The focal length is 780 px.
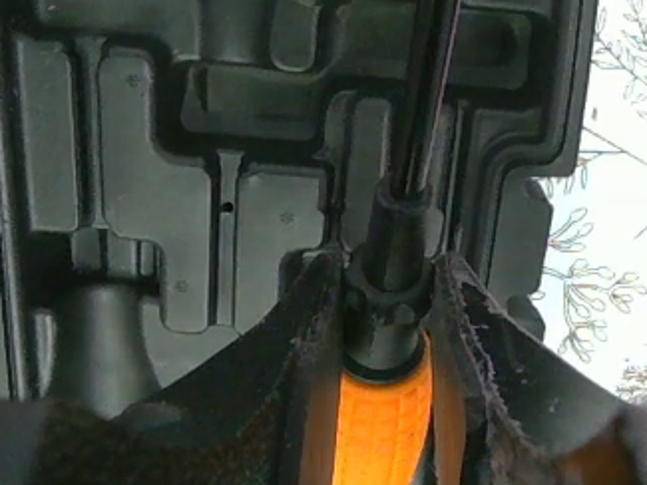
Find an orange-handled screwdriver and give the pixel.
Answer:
(381,424)

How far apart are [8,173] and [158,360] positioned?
0.072 metres

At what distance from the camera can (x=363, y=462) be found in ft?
0.527

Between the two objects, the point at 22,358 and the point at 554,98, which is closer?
the point at 554,98

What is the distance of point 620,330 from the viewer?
0.792 feet

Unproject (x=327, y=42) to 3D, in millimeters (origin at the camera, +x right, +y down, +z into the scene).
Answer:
(1, -51, 196)

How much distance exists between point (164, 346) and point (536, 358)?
6.43 inches

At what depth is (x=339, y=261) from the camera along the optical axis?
0.139 meters

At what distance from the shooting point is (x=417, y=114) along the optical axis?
0.366 feet

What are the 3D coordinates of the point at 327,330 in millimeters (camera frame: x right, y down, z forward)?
(1, 12, 106)

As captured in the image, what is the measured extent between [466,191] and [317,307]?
0.098 metres

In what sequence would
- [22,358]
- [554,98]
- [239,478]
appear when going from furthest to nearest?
1. [22,358]
2. [554,98]
3. [239,478]

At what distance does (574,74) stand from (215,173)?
93 millimetres

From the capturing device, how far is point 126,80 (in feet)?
0.638

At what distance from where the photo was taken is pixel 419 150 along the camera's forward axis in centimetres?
11.6

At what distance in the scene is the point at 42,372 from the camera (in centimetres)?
23.3

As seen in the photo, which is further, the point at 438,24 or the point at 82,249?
the point at 82,249

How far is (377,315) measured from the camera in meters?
0.134
